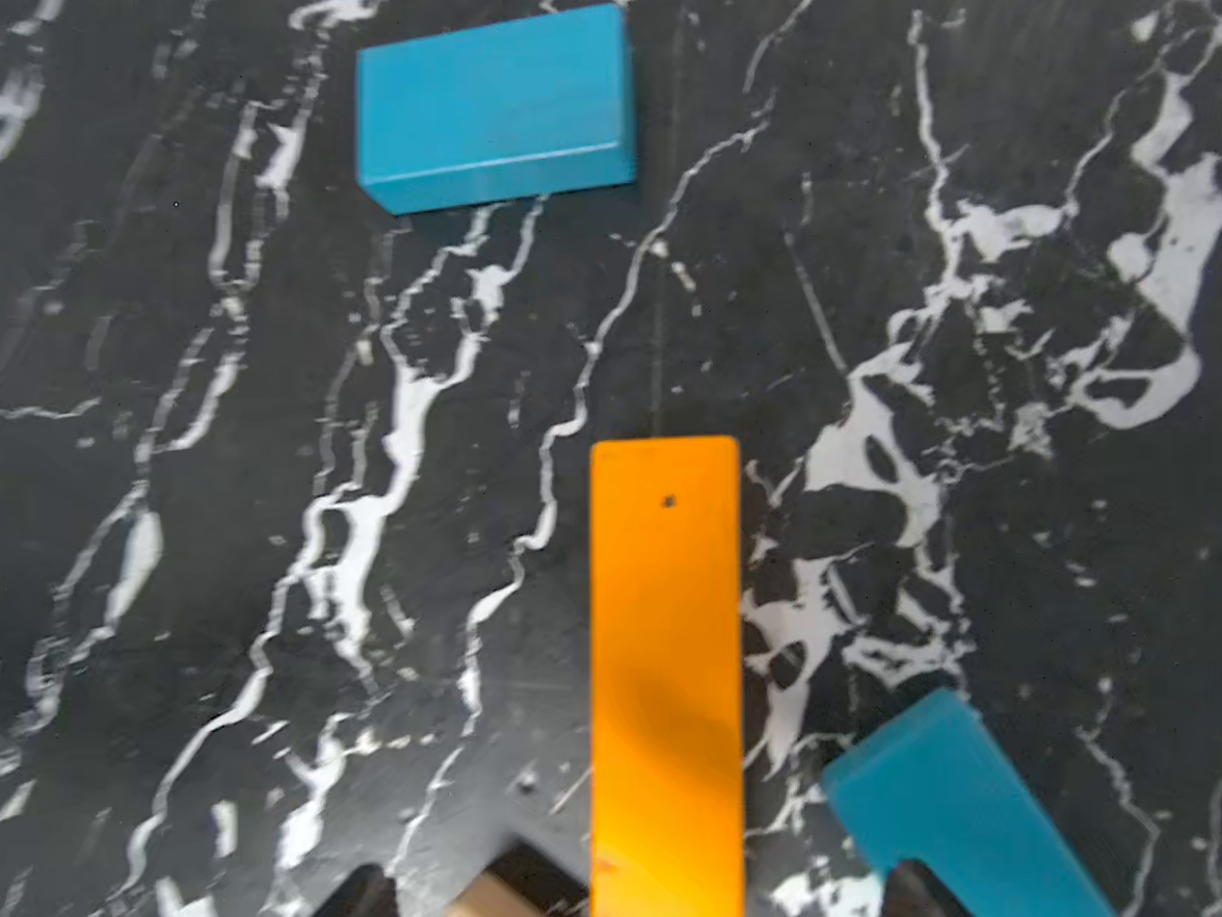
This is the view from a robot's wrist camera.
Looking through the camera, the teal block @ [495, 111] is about 148 mm away.
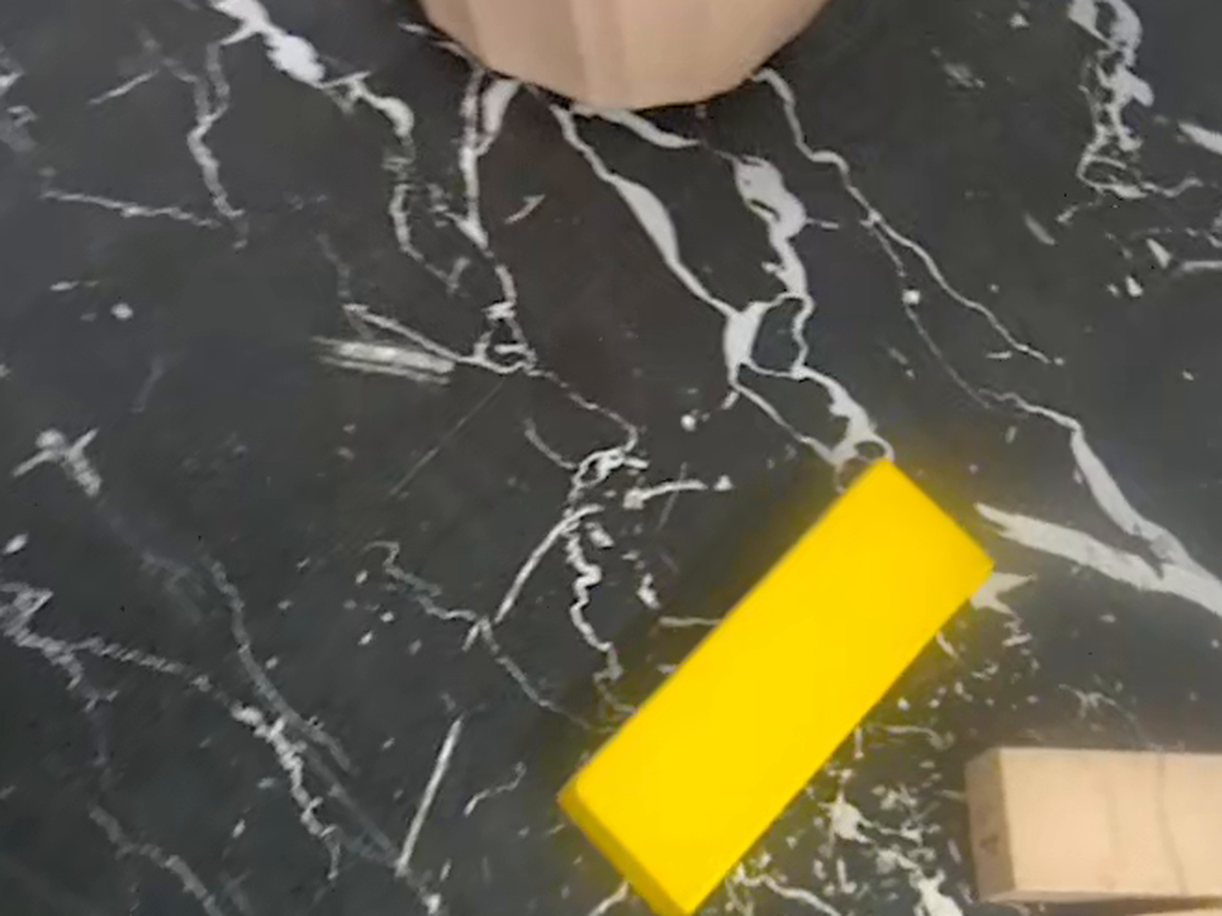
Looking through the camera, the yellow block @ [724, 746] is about 224 mm away.
